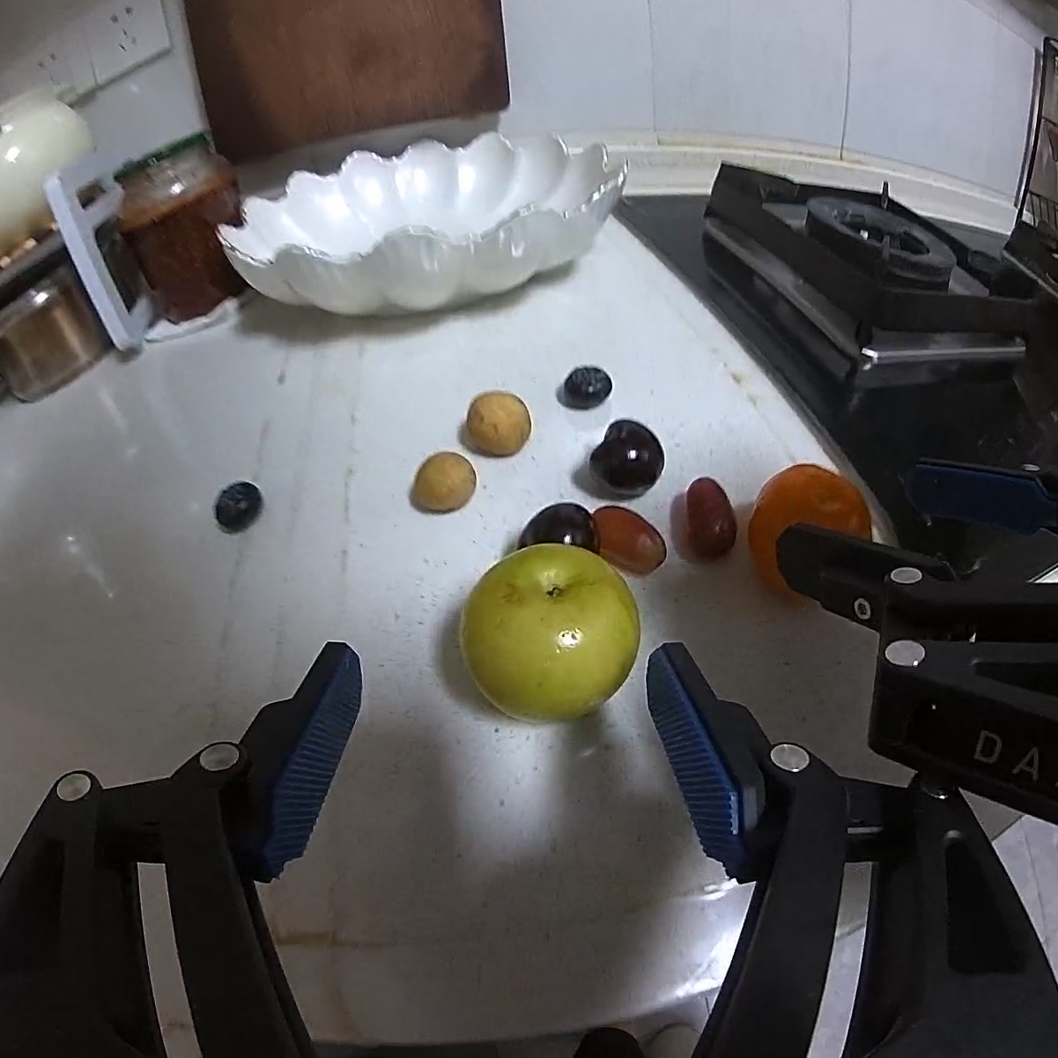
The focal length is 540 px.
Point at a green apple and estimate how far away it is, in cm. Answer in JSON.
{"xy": [551, 626], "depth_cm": 12.5}
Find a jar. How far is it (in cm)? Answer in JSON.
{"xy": [179, 193], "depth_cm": 28.4}
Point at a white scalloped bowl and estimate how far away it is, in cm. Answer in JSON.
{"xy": [447, 256], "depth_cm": 24.4}
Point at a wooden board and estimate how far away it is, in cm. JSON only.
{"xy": [369, 62], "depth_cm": 32.6}
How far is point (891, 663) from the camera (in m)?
0.065
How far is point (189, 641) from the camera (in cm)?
17.7
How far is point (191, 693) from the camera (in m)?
0.163
